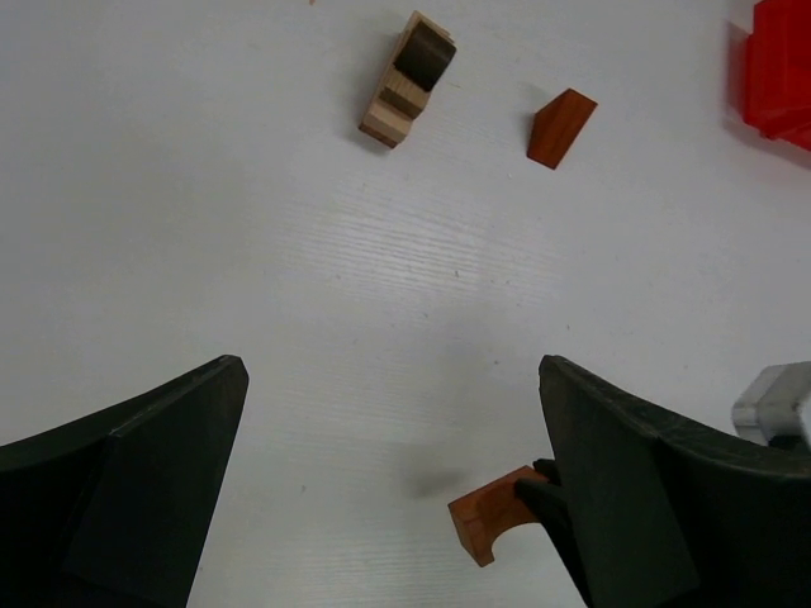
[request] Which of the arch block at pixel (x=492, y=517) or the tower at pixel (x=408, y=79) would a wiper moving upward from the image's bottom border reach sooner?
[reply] The arch block
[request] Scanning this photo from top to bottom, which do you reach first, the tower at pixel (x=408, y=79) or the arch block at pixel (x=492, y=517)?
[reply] The tower
